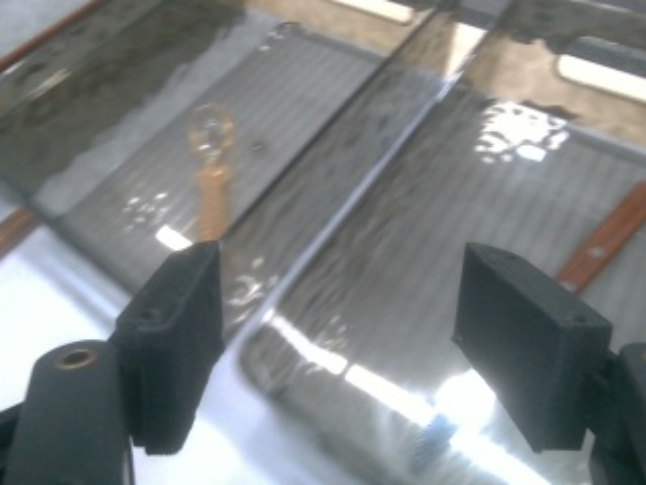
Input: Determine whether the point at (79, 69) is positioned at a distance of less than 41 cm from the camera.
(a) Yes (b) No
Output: a
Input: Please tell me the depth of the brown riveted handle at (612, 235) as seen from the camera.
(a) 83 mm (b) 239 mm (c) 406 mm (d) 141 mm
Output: b
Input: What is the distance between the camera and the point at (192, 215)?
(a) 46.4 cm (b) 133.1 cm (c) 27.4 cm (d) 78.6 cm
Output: c
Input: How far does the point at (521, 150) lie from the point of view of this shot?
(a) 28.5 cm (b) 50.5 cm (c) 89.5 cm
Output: a
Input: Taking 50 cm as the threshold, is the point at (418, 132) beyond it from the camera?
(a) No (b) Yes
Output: a
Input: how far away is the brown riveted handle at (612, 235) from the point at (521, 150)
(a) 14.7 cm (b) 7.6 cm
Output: b
